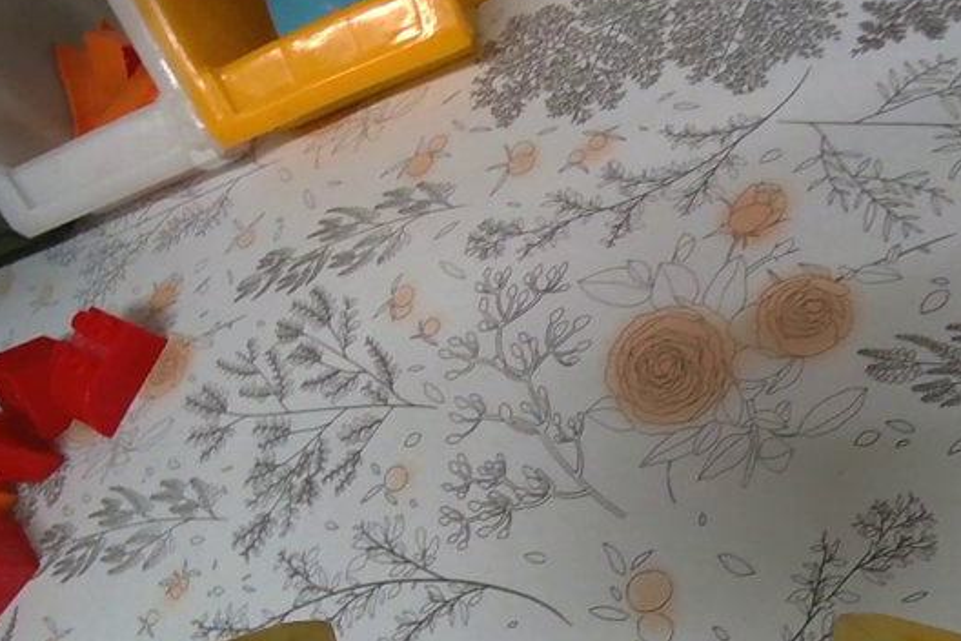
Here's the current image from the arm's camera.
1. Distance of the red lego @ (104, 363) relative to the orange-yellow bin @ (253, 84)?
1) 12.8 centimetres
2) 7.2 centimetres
1
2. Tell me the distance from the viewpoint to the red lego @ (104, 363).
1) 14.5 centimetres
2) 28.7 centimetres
2
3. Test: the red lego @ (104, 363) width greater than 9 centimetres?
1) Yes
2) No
2
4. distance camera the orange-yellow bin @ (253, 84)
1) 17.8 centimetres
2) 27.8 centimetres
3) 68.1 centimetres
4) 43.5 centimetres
2
